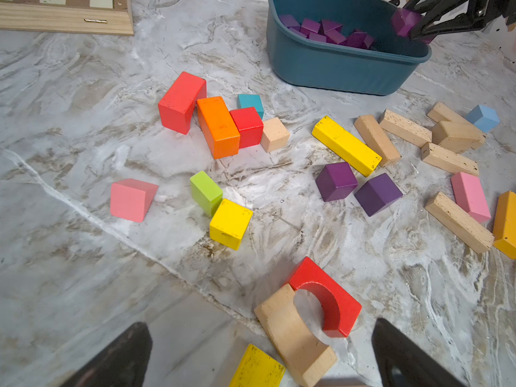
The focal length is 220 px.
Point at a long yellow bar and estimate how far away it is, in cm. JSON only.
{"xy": [345, 145], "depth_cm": 27.9}
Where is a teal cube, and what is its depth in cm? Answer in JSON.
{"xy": [246, 101], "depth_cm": 28.0}
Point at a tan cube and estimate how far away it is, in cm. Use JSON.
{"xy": [275, 136], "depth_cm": 25.5}
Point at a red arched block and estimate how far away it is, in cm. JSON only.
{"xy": [341, 307], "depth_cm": 17.6}
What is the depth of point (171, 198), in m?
0.22
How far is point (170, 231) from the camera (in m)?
0.20
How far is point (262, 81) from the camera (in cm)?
32.6
